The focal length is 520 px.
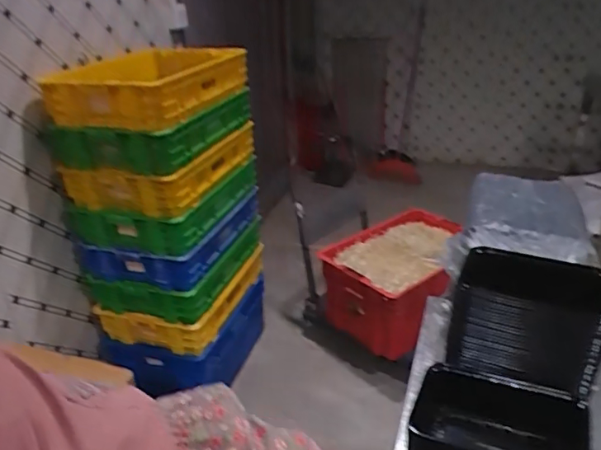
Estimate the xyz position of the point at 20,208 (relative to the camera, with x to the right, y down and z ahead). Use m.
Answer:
(-0.758, -0.046, 1.395)

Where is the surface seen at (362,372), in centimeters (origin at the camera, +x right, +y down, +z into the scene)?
(24.2, 57.5, 200.4)

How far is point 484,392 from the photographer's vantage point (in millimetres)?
628

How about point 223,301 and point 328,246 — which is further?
point 328,246

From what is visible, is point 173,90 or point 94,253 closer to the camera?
point 173,90

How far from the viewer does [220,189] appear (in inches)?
64.98

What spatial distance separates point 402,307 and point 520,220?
1003 mm

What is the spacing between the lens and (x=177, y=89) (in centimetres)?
132.8

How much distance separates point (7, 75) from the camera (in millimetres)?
1305

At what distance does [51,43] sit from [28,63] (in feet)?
0.312

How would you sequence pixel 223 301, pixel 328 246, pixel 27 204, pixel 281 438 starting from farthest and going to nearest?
1. pixel 328 246
2. pixel 223 301
3. pixel 27 204
4. pixel 281 438

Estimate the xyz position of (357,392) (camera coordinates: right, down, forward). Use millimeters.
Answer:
(220, 654, 2009)

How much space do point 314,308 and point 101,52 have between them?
4.057 feet

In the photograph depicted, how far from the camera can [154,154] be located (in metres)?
1.354

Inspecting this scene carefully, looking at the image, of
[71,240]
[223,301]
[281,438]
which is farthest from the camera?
[223,301]

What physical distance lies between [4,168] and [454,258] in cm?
113.9

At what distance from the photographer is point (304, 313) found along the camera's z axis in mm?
2210

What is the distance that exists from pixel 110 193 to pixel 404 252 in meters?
1.118

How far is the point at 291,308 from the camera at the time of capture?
7.765ft

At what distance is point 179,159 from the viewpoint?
1.402m

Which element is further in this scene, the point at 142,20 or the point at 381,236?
the point at 381,236

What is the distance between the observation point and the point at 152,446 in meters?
0.300

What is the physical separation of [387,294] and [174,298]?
71.5 centimetres
